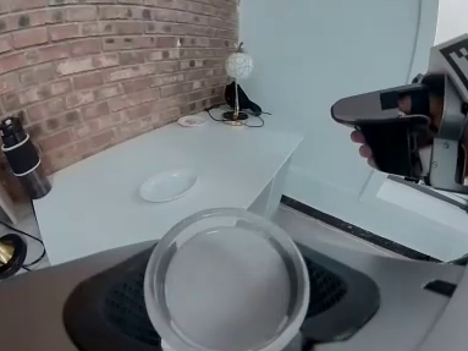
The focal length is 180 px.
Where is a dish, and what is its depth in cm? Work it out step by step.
Location: (168, 187)
Opposite edges: (139, 195), (196, 176)
Size in the image = sqrt((196 - 139)^2 + (195 - 176)^2) = 60 px
Physical size ≈ 17.4 cm
Distance from the camera = focal length * physical size / size in the image = 180 * 17.4 / 60 = 52.2 cm
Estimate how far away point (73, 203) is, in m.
0.431
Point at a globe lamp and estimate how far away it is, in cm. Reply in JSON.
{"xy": [240, 65], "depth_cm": 75.9}
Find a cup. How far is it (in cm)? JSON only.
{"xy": [225, 284], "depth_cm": 8.7}
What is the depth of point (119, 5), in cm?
51.5
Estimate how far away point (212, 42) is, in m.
0.971
